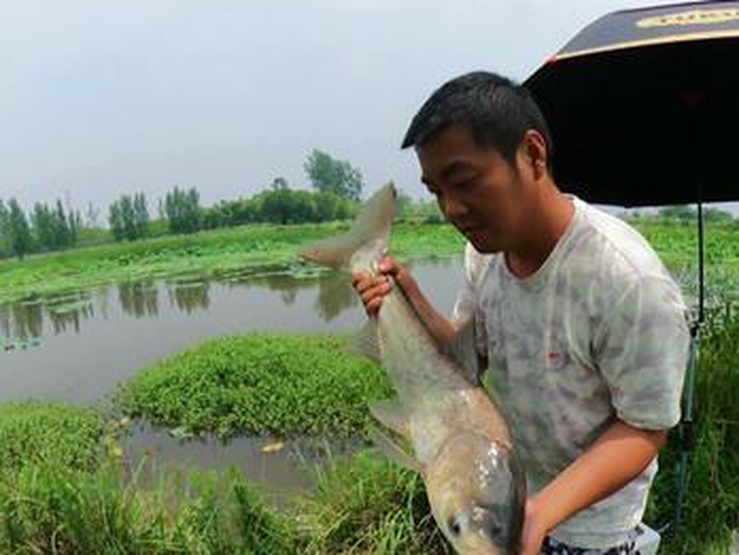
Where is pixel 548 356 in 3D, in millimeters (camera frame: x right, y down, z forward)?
(454, 199, 1521)

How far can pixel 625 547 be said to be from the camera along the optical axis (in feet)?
5.71

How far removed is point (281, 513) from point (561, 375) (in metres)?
2.68

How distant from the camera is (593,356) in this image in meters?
1.44

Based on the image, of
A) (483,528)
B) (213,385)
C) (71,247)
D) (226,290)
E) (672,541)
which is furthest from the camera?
(71,247)

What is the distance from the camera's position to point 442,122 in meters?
1.26

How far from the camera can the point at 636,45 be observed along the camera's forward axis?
176cm

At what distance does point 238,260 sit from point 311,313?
1301 cm

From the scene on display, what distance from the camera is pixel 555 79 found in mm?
2396

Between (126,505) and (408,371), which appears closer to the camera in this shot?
(408,371)

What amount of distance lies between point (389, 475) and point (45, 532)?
1.73m

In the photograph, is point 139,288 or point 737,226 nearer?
point 139,288

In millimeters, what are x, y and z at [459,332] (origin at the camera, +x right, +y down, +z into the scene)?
(250, 150, 1683)

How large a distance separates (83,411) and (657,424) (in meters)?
9.42

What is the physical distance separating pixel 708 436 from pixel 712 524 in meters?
0.46

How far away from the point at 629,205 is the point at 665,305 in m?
1.96

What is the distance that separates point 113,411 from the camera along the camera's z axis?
966 centimetres

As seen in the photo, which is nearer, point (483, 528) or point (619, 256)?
point (483, 528)

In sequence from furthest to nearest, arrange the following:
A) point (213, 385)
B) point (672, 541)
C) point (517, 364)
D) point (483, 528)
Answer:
1. point (213, 385)
2. point (672, 541)
3. point (517, 364)
4. point (483, 528)

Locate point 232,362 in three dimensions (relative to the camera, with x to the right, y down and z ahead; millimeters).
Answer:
(-1940, 1258, 9768)

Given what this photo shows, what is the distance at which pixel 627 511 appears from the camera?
1.68 meters

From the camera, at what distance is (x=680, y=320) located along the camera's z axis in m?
1.28

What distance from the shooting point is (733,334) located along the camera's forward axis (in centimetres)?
347
